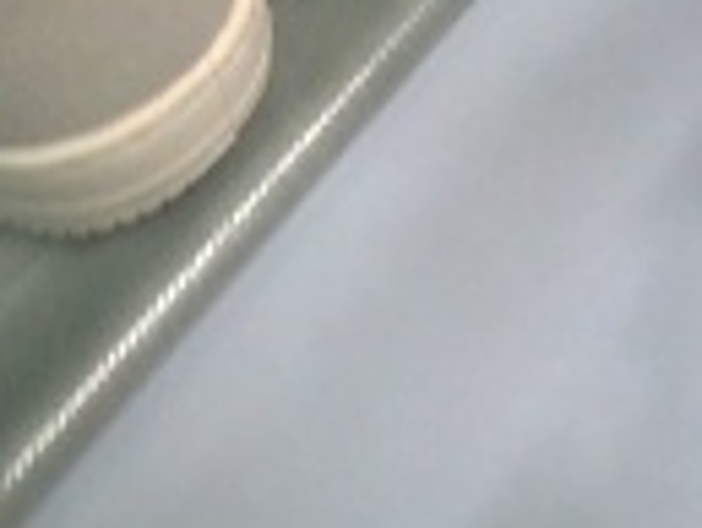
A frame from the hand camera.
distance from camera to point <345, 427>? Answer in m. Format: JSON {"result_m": 0.167}
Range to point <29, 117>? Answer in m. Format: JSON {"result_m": 0.157}
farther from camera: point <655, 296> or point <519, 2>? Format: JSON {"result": "point <519, 2>"}
